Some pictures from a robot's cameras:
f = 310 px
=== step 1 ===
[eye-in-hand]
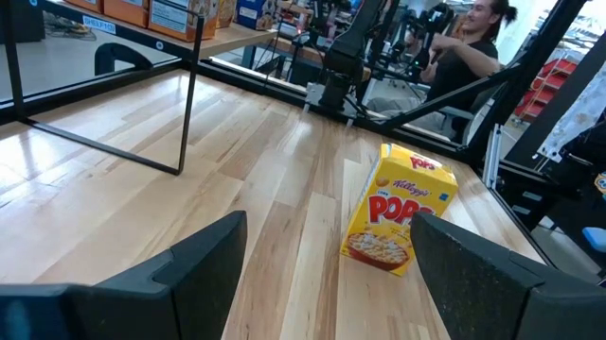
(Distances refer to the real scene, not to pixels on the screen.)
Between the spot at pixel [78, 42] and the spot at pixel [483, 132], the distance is 4.025 meters.
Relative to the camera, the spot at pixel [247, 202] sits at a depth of 0.364 meters.
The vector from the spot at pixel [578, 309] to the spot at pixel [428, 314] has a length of 0.286 meters.
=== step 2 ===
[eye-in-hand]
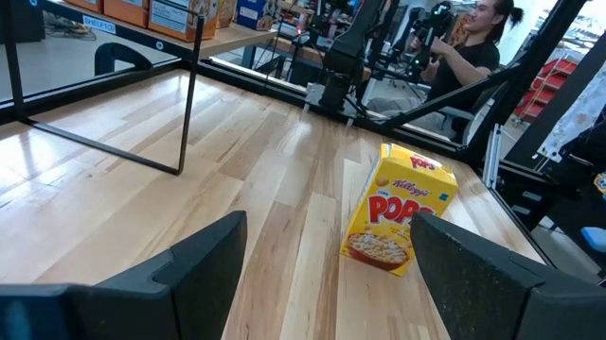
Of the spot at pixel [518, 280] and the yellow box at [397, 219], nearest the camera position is the spot at pixel [518, 280].
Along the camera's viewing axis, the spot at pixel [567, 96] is 3.019 meters out.
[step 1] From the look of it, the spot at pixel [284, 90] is 0.771 meters from the camera.
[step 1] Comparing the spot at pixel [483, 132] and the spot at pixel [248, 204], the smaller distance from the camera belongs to the spot at pixel [248, 204].
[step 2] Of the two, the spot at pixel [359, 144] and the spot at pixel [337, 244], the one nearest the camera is the spot at pixel [337, 244].
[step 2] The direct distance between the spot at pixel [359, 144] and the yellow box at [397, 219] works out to 0.362 meters.
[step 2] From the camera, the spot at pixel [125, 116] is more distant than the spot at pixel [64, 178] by 0.142 meters.
